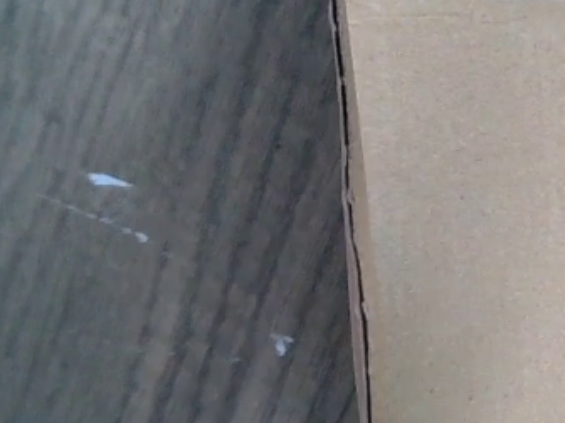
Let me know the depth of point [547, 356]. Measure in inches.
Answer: About 5.5 inches
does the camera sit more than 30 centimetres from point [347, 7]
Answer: Nope
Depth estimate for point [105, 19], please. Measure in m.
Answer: About 0.183 metres
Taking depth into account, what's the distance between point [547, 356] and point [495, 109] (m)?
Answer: About 0.057 metres
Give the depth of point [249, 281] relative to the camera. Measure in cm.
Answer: About 17.5 centimetres
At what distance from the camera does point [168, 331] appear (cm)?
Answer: About 18.2 centimetres
